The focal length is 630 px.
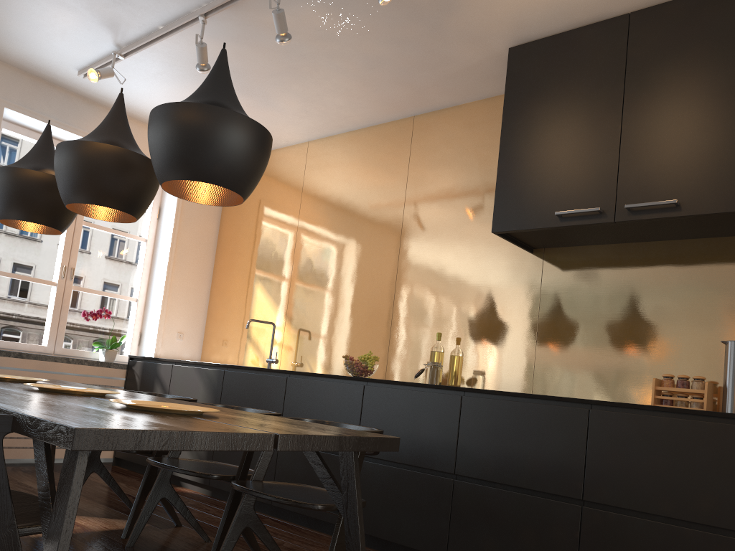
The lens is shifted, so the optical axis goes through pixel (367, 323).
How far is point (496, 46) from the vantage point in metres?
3.53

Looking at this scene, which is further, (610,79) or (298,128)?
(298,128)

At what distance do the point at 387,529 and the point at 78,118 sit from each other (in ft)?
12.5

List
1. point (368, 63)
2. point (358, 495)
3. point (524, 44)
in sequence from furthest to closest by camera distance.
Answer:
point (368, 63)
point (524, 44)
point (358, 495)

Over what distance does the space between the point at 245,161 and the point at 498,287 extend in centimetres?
219

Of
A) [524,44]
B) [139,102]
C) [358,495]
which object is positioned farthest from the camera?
[139,102]

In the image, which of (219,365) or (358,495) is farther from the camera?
(219,365)

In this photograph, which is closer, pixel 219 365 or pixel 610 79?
pixel 610 79

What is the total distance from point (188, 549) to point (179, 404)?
1.03 meters

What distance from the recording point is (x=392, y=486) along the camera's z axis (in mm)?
3275

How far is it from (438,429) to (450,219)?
1.59 m

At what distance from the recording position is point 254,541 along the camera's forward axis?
277 centimetres

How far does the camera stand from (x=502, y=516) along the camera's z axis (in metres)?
2.86

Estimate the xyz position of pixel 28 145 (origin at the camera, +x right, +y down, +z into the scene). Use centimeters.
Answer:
(-2533, -1330, 4741)

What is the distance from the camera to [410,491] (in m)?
3.20

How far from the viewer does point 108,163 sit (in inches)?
95.4

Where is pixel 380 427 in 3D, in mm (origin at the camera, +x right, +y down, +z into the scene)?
(71, 555, 3384)

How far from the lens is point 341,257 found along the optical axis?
4759mm

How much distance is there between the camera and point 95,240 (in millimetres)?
49663

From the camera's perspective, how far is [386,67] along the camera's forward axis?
3.89 m

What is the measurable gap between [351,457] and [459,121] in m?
2.88

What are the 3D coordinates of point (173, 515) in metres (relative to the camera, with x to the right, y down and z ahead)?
(-1.01, 1.00, 3.30)

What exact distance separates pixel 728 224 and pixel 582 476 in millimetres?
1350
